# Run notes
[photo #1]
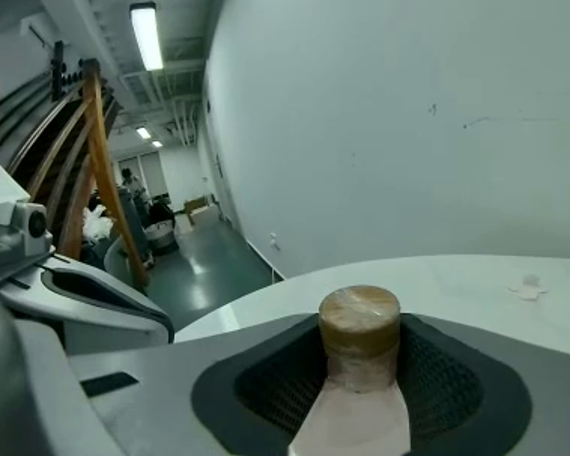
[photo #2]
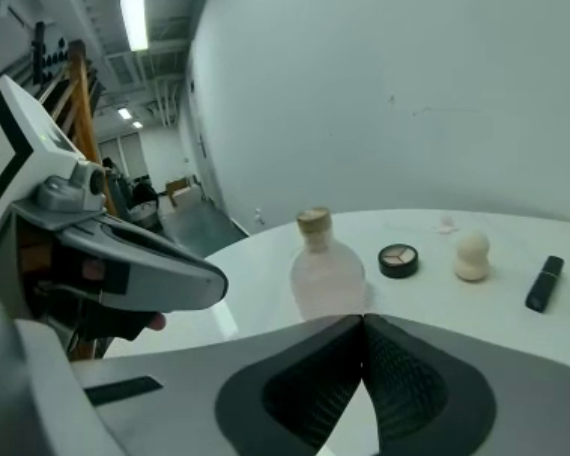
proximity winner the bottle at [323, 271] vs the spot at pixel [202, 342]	bottle at [323, 271]
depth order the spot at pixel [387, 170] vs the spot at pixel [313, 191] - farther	spot at pixel [313, 191]
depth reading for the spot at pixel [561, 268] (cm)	13
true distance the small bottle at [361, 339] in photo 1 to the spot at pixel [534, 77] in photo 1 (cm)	36
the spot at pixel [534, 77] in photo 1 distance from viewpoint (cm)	13
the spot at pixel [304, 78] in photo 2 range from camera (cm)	68
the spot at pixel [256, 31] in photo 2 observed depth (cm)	89
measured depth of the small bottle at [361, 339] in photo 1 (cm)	8
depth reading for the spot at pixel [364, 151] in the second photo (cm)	55
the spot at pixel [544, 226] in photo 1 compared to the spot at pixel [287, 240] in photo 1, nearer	spot at pixel [544, 226] in photo 1
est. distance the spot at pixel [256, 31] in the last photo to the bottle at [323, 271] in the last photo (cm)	118
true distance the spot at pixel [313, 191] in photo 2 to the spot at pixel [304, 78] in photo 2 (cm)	41
